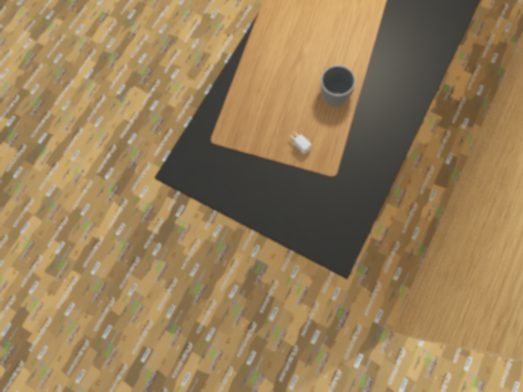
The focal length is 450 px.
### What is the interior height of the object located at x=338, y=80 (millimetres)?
Approximately 62 mm

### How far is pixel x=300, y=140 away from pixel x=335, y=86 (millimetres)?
Approximately 177 mm

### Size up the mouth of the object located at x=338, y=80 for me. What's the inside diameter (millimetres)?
Approximately 74 mm

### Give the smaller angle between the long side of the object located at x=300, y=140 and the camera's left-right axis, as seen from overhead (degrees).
Approximately 48°

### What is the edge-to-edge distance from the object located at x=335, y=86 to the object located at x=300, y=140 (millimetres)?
Approximately 109 mm

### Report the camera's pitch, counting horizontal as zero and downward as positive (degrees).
Approximately 74°

